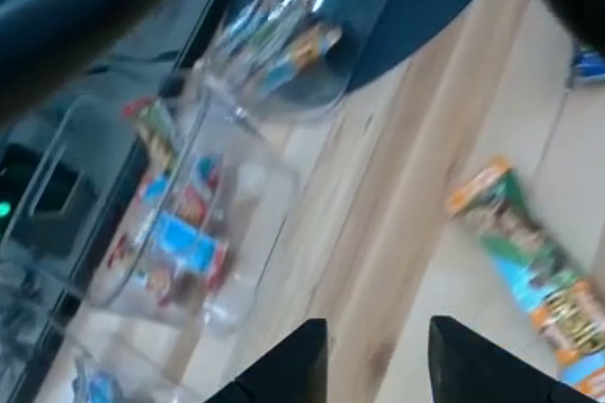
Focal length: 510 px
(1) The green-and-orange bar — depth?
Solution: roughly 23.4 cm
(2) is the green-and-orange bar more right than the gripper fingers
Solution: yes
